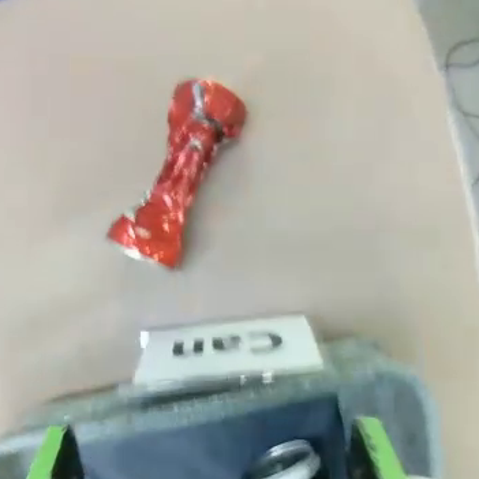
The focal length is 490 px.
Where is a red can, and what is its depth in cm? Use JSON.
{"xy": [178, 193], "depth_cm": 29.8}
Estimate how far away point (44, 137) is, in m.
0.352
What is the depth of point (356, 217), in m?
0.337
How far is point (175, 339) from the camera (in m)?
0.334
